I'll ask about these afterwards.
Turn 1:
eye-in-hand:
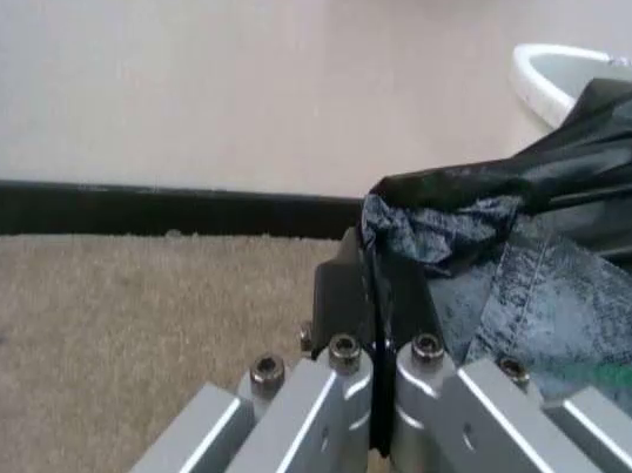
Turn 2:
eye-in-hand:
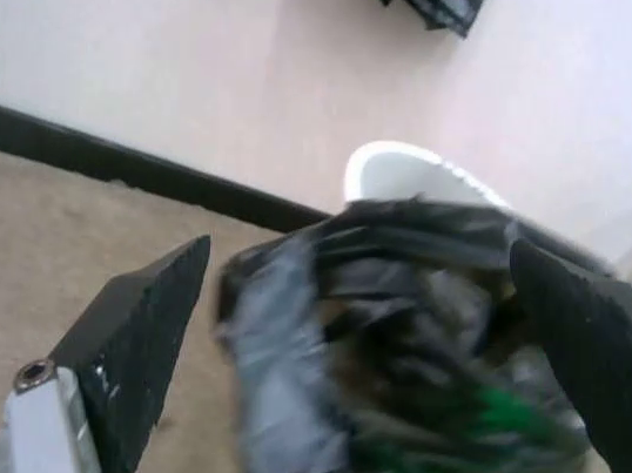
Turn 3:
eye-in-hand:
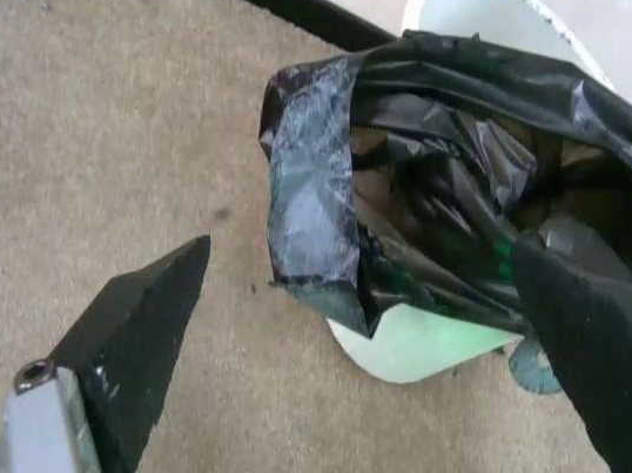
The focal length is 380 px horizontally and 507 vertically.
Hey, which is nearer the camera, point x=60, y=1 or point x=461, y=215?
point x=461, y=215
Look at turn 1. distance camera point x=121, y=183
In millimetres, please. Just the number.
482
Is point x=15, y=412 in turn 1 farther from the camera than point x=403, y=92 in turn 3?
Yes.
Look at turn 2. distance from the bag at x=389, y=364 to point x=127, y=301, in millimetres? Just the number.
191
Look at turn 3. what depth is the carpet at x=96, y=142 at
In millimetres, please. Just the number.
438
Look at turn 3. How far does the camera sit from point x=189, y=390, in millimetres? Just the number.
356
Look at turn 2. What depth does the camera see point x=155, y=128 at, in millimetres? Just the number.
578
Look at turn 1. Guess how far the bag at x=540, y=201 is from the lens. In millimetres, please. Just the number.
127
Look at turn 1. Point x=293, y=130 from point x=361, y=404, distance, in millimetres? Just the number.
426
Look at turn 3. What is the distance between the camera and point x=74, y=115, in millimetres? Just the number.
443
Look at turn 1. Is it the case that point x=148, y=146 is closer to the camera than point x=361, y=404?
No.
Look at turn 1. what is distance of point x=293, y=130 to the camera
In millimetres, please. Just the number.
490
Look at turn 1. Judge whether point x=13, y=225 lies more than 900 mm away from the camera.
No.
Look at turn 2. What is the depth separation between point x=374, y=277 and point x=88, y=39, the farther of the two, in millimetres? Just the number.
265
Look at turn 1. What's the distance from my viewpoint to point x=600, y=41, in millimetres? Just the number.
509
